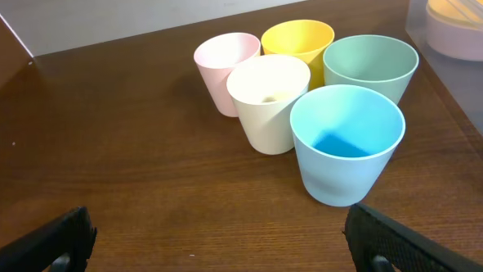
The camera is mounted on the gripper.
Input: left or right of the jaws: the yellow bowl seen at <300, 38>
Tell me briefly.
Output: Hmm, right.
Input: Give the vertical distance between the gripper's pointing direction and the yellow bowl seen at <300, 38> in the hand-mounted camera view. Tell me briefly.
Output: Should be 2.4 cm up.
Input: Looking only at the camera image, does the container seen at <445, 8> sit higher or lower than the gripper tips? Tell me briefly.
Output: In the camera image, the container seen at <445, 8> appears higher than the gripper tips.
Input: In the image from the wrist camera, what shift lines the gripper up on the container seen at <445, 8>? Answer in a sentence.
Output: Move 24.5 cm to the right and 6.0 cm up to align with the container seen at <445, 8>.
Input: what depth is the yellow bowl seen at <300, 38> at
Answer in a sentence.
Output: That's 32.1 cm.
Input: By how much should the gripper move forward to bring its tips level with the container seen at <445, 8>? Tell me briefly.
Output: 24.6 cm in the pointing direction.
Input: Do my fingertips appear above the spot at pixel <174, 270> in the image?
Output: Yes.
